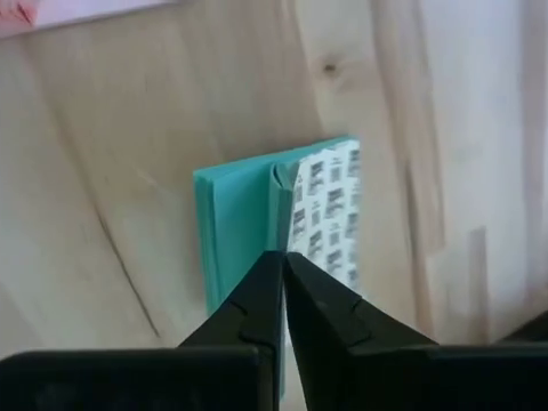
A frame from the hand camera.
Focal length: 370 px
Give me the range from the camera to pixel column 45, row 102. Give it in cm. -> Looks like 11.5 cm.
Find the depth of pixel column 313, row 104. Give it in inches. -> Estimated at 6.0 in.
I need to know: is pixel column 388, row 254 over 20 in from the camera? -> No
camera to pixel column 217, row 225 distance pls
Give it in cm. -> I'd estimate 13.5 cm.
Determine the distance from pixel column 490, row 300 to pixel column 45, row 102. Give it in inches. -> My estimate is 10.2 in.
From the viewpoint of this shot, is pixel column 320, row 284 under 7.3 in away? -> Yes
